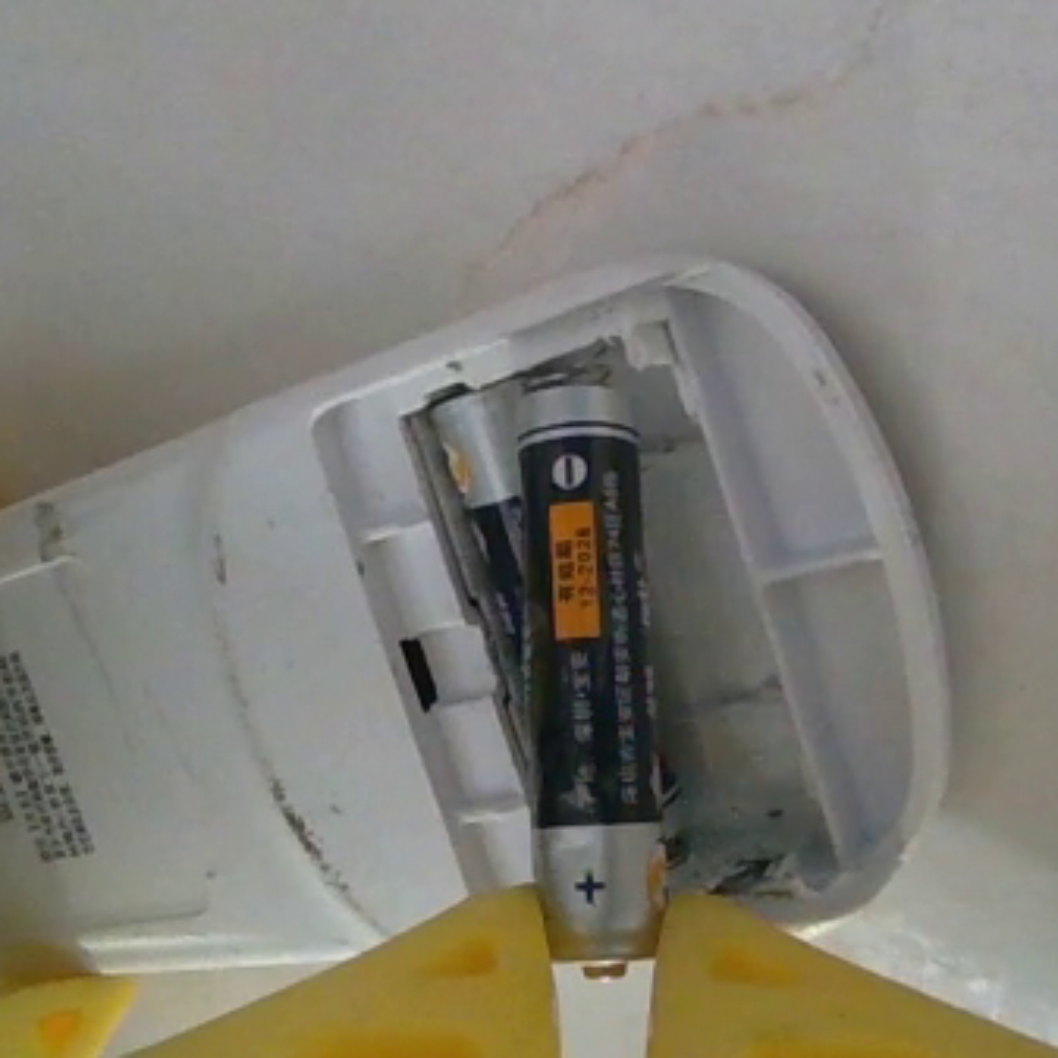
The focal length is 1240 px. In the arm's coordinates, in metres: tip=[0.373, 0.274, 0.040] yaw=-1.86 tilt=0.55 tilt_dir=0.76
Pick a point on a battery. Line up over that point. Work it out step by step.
Battery: at (604, 864)
Where the gripper would land: (709, 858)
Error right in the image ≈ 0.000 m
Error up in the image ≈ 0.007 m
Image right, in the arm's axes = (cos(yaw), sin(yaw)) = (cos(-1.86), sin(-1.86)) = (-0.285, -0.958)
Image up, in the arm's axes = (-sin(yaw), cos(yaw)) = (0.958, -0.285)
Move = error right · image right + error up · image up = 0.000 · (-0.285, -0.958) + 0.007 · (0.958, -0.285) = (0.007, -0.002) m
New position = tip + move = (0.373, 0.274) + (0.007, -0.002) = (0.380, 0.272) m
Distance to move = √(0.007² + (-0.002)²) = 0.007 m
Lined up before the move (within 0.02 m)? 0.007 < 0.02, so yes
